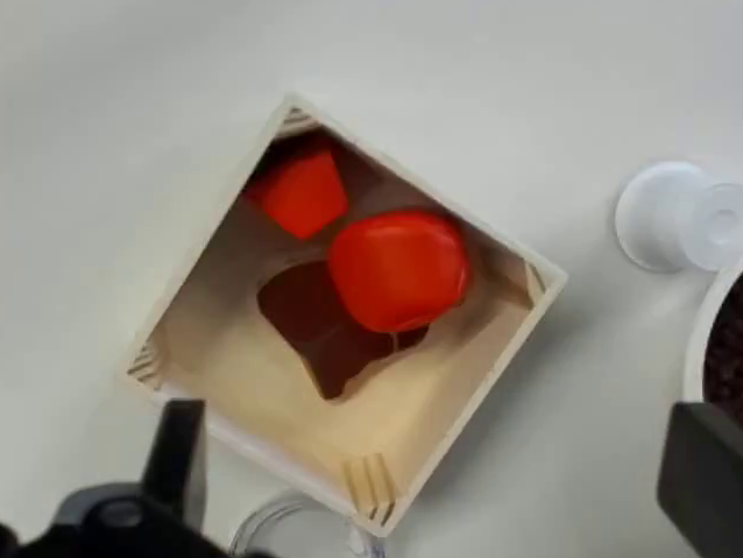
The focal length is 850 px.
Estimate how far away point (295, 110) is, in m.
0.324
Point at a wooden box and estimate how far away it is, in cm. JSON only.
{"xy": [355, 446], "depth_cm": 40.8}
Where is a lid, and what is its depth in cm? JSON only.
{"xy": [294, 528], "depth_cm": 41.7}
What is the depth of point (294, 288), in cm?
38.1
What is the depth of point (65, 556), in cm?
11.4
